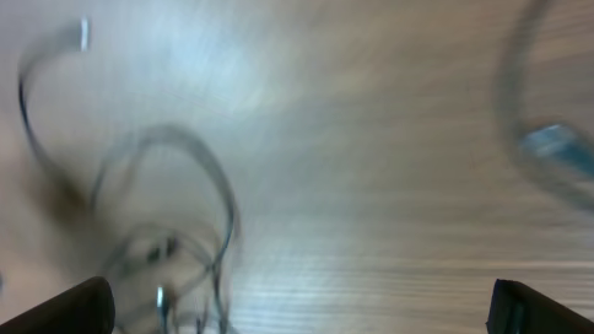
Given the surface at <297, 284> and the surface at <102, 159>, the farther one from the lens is the surface at <102, 159>.
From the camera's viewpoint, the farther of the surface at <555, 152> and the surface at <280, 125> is the surface at <280, 125>.
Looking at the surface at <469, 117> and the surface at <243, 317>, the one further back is the surface at <243, 317>.
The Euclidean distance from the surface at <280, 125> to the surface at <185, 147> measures 8.8 centimeters.
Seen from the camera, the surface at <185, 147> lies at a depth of 32.3 centimeters.
